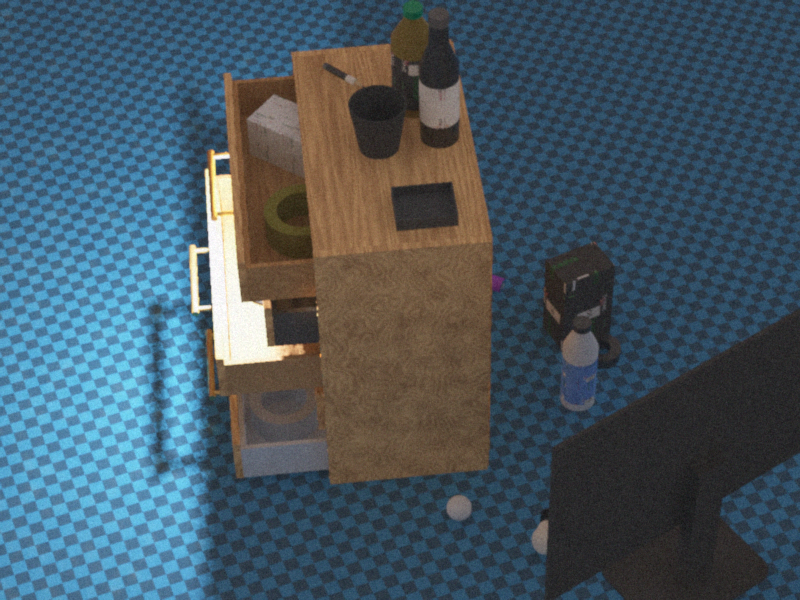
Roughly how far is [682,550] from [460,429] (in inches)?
15.92

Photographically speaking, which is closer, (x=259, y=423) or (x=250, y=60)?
(x=259, y=423)

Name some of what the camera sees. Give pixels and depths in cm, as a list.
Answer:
- bottle (439, 85): 290.5 cm

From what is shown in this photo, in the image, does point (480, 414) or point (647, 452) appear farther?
point (480, 414)

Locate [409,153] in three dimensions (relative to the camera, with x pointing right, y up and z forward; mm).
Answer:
(14, 221, 2986)

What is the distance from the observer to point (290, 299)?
3.05 metres

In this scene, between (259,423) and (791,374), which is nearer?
(791,374)

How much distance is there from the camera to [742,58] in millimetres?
3941

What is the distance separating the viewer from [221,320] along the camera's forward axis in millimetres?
3049

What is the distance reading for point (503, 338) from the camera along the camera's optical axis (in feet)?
11.21

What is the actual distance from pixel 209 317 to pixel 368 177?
629 mm

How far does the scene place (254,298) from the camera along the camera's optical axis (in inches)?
114.51

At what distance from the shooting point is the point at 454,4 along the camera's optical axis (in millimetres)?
4085

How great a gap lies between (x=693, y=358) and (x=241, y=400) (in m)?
0.78

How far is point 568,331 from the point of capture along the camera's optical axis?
3364 mm

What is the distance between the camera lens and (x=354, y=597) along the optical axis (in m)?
3.04

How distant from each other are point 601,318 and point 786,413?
523mm

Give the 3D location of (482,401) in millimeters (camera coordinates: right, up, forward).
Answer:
(129, -159, 3093)
